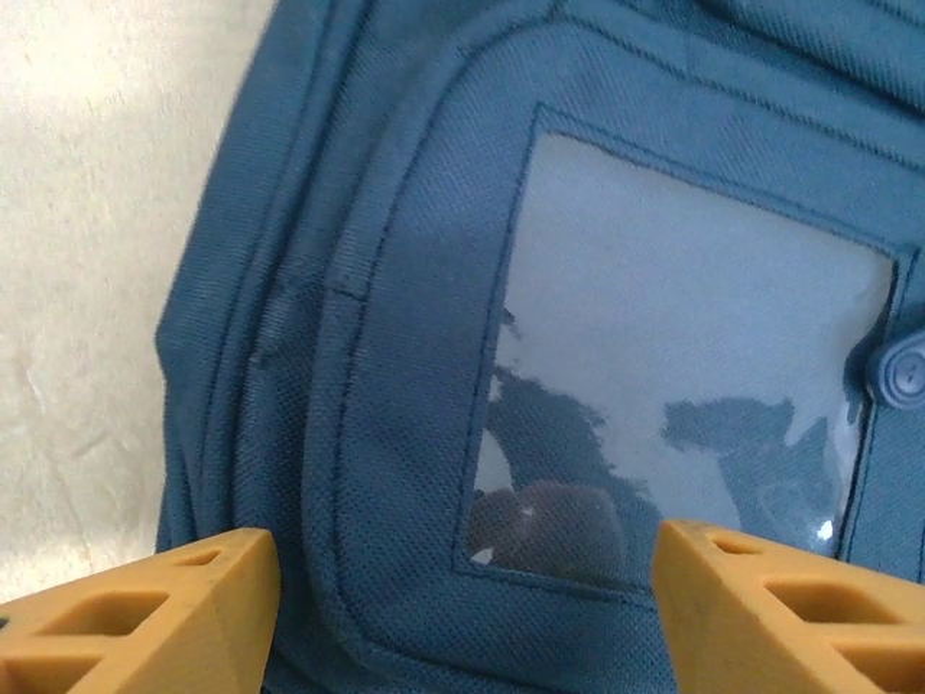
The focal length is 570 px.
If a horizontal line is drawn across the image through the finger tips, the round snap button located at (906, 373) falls above it.
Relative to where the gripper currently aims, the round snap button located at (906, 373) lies 11 cm right and 0 cm up.
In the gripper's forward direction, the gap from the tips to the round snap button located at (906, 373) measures 5 cm.
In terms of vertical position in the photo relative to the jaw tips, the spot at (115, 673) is further down.
